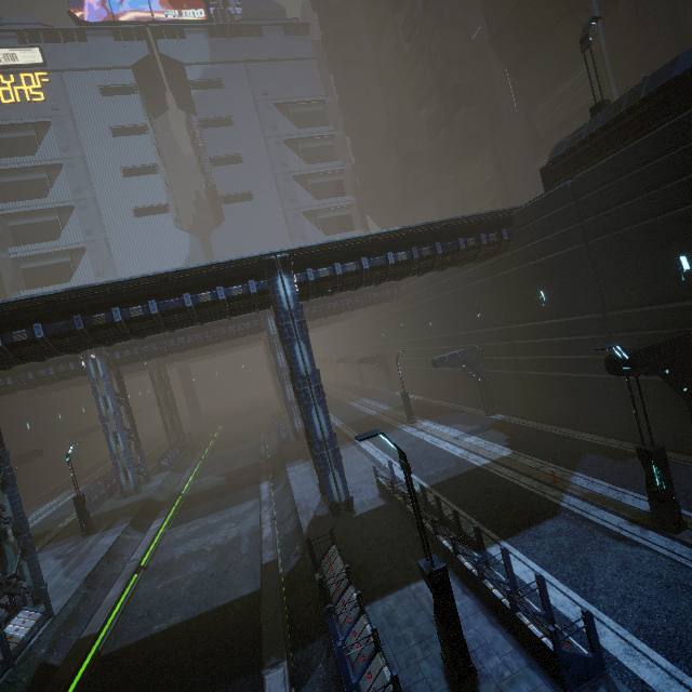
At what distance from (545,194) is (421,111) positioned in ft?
133

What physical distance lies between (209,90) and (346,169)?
24220mm

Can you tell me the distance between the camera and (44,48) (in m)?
48.4

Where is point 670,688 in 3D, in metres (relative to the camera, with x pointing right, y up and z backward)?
(5.99, -6.31, -6.38)

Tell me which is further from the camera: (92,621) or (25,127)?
(25,127)

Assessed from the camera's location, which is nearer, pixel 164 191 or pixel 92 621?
pixel 92 621

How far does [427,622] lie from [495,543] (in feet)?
12.0

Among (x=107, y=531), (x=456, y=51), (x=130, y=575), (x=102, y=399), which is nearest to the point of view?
(x=130, y=575)

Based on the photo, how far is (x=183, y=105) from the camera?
6253 centimetres

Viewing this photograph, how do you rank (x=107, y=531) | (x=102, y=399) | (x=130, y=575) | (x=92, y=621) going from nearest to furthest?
(x=92, y=621), (x=130, y=575), (x=107, y=531), (x=102, y=399)

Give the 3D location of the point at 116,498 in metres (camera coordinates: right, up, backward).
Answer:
(-18.15, -12.08, -27.33)

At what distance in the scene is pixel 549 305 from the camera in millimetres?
17828

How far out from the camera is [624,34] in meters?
24.1

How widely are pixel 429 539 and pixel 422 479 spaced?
5254 mm

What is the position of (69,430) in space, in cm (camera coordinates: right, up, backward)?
(-3518, -1081, -4406)

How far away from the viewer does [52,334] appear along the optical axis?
13.4m

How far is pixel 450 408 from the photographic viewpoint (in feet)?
93.0

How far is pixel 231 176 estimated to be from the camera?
5400 cm

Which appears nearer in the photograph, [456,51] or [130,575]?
[130,575]

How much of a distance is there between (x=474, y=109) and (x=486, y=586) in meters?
43.6

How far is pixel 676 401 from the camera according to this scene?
44.0 feet

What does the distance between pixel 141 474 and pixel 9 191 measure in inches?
1857

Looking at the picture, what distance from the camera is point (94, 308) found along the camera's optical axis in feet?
44.6
